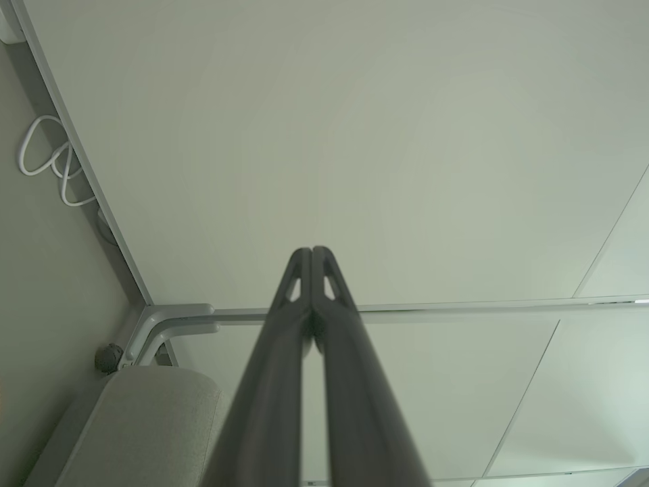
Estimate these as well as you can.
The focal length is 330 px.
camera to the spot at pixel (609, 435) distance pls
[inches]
Approx. 51.6 inches.
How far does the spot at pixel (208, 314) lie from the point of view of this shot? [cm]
Approx. 90.2 centimetres.
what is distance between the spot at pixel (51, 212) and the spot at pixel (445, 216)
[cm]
Approx. 82.5 centimetres.
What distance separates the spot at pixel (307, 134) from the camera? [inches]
Approx. 24.7 inches.
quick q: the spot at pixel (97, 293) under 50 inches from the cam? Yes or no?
Yes.
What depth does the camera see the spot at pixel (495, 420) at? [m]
Approx. 1.213 metres.
